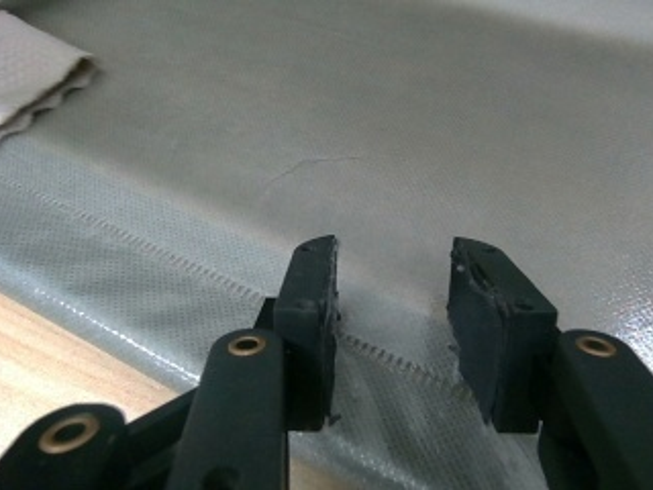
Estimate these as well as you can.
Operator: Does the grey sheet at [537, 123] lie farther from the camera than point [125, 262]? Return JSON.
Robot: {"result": true}
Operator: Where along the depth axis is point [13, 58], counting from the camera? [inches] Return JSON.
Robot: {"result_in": 7.1}
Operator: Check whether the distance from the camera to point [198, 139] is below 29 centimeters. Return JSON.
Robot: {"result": true}
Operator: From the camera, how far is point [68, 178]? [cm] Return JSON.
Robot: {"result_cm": 13.7}
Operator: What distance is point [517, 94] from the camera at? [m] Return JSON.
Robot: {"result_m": 0.143}
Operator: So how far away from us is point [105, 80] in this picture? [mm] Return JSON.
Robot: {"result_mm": 172}
